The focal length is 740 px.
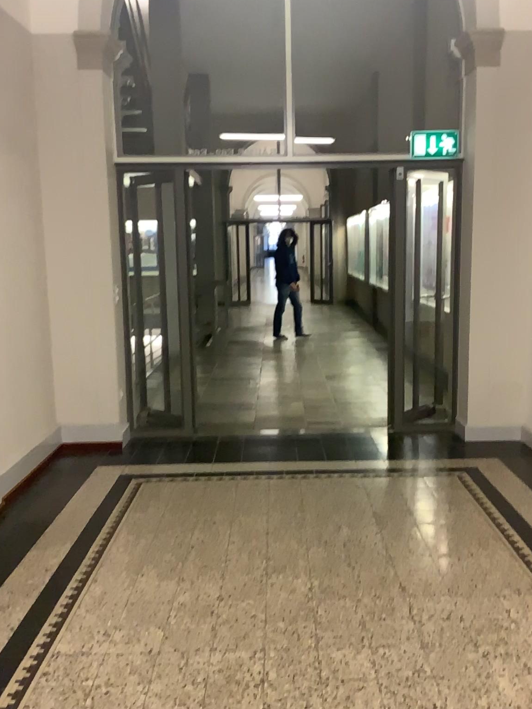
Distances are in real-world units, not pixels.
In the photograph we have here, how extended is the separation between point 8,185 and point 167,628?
3013 mm

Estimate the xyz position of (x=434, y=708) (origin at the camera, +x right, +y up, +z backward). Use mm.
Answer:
(552, -1160, -2413)

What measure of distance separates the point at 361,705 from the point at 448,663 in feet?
1.35

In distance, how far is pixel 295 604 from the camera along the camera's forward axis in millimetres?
3119

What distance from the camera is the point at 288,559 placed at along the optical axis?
11.7 ft

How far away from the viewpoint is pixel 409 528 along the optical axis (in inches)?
154

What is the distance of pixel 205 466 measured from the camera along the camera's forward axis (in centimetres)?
495

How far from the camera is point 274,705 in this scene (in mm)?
2452

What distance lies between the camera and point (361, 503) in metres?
4.28

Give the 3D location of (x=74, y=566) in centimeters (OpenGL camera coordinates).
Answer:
(-91, -100, -354)

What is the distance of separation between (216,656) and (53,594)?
2.99 ft

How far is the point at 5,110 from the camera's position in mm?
4618

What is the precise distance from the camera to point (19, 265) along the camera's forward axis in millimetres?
4875

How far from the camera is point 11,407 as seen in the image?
4.58 m

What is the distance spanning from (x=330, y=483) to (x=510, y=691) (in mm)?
2238

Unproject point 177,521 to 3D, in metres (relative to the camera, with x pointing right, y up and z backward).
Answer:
(-0.48, -0.92, -4.08)
